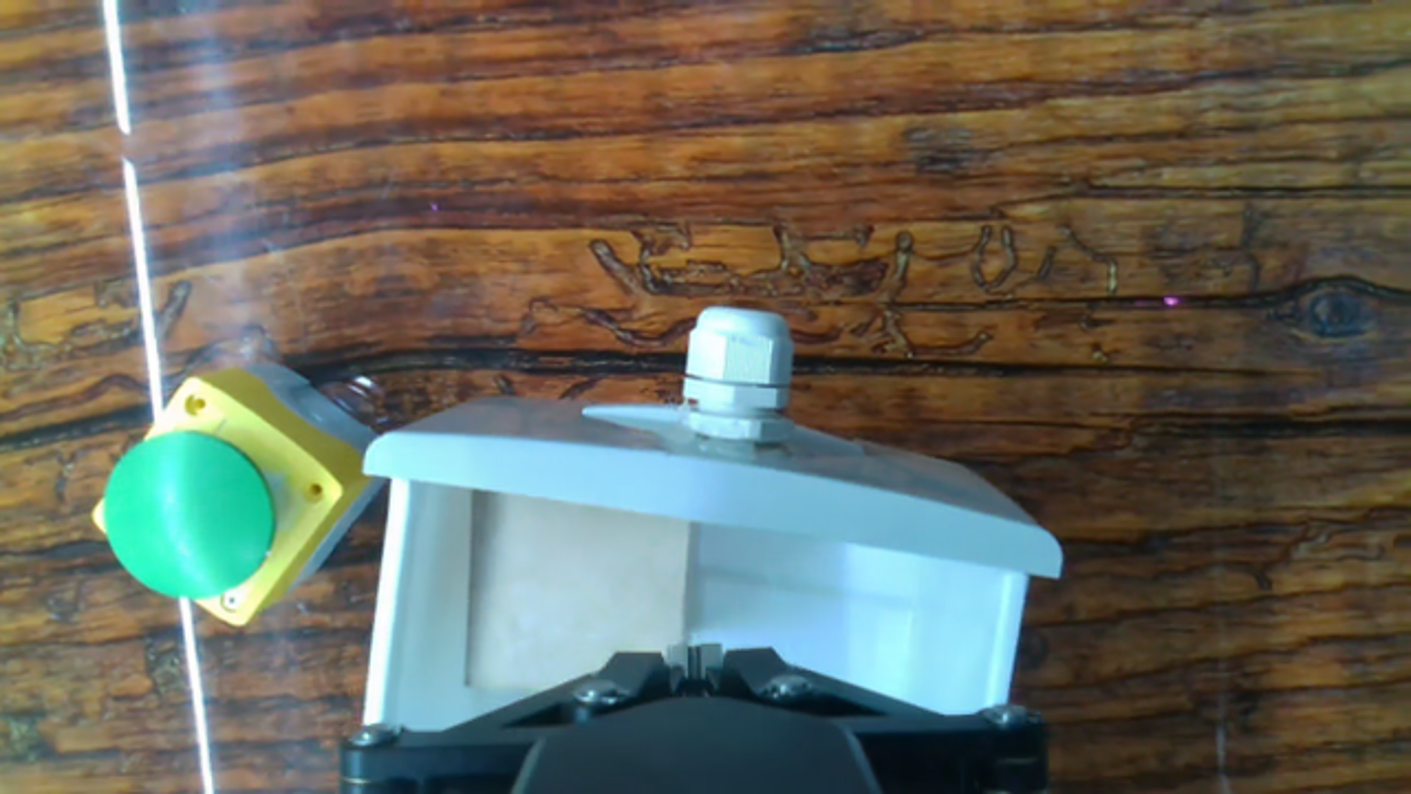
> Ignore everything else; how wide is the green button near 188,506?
56 mm wide.
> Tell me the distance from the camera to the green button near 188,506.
About 344 mm from the camera.
